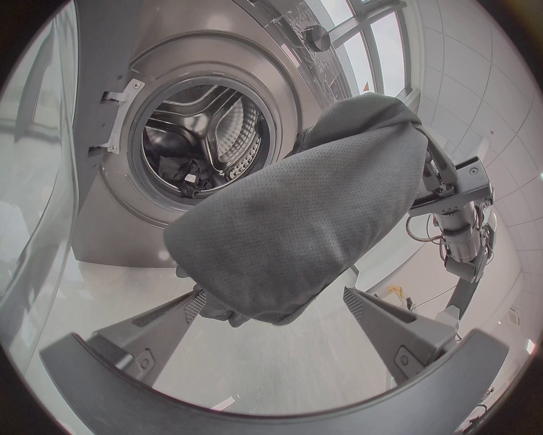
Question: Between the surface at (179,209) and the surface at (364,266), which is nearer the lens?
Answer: surface at (179,209)

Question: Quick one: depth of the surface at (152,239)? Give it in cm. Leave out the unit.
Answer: 34.5

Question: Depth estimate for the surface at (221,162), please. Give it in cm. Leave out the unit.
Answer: 61.7

